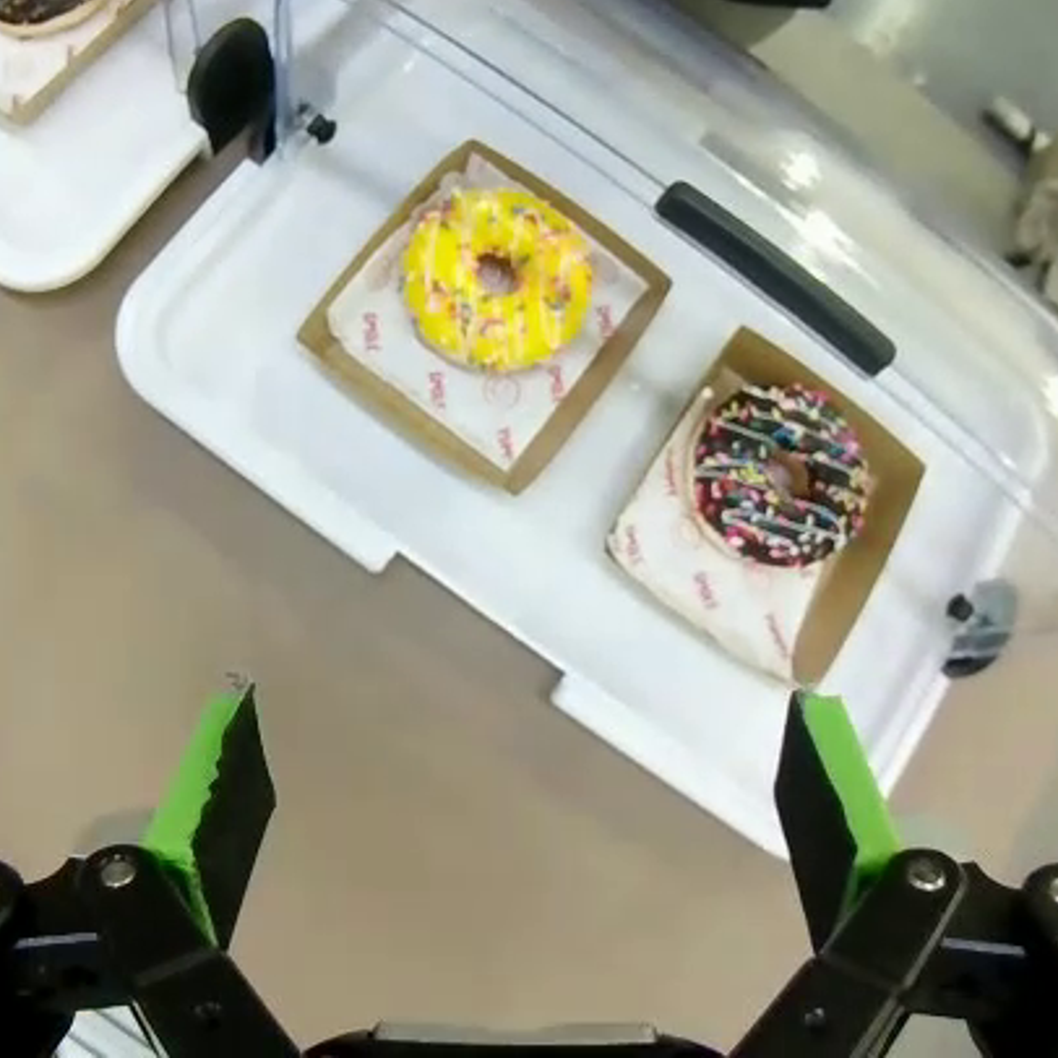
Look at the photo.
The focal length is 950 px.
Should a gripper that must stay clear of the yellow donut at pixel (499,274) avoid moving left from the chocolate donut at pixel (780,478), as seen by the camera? yes
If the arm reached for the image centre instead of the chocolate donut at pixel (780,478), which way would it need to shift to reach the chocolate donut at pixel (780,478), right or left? right
